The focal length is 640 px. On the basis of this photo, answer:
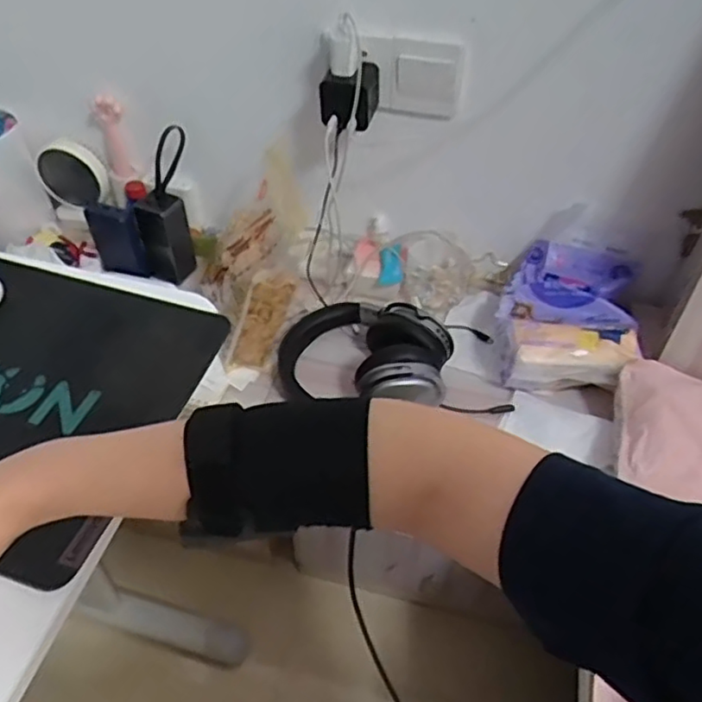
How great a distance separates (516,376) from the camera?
79.5 centimetres

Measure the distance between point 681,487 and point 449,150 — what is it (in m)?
0.540

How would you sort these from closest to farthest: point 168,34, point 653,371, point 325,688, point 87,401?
point 87,401 < point 653,371 < point 168,34 < point 325,688

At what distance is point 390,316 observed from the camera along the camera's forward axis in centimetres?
82.3

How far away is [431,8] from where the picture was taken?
74.4 cm

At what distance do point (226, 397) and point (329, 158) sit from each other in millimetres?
324

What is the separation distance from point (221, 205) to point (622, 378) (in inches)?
27.16

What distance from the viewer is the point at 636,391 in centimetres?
76.2

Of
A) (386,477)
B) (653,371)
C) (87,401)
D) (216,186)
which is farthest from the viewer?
(216,186)

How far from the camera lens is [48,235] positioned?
101.4cm

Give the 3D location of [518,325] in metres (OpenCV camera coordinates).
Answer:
(0.212, -0.033, 0.807)

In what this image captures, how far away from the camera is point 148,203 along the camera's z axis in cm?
88.6

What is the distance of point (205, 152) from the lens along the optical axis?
1036 mm

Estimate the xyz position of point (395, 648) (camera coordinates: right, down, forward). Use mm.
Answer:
(98, 662, 1413)

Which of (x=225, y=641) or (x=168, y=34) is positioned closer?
(x=168, y=34)

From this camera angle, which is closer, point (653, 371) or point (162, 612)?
point (653, 371)

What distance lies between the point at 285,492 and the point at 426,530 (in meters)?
0.073

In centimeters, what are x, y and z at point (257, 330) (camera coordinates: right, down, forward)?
(-11.4, -2.5, 78.3)

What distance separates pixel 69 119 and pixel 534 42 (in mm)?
756

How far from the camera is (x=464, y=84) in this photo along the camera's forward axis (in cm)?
76.5

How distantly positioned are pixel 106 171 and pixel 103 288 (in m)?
0.483

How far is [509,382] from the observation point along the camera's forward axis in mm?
825

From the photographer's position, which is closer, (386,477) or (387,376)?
(386,477)
